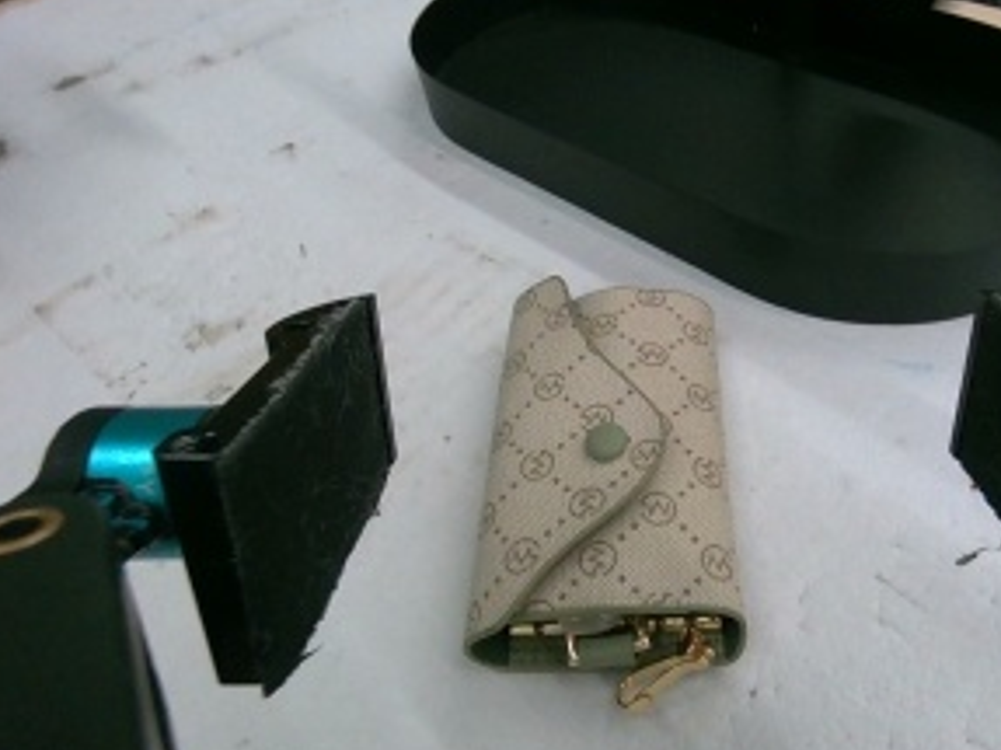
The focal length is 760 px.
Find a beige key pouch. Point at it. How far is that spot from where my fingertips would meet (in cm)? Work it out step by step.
Where the fingertips would meet: pixel (672, 423), depth ≈ 11.2 cm
Beige key pouch: pixel (619, 476), depth ≈ 17.6 cm
Ahead = object depth - fingertip depth = 17.6 - 11.2 = 6.4 cm
Right of the fingertips ≈ -0.7 cm
Down from the fingertips ≈ 1.6 cm
Total distance = sqrt(ahead^2 + right^2 + down^2) = sqrt(6.4^2 + (-0.7)^2 + 1.6^2) = 6.6 cm
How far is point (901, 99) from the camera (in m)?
0.317
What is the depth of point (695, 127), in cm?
31.9
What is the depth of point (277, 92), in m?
0.375
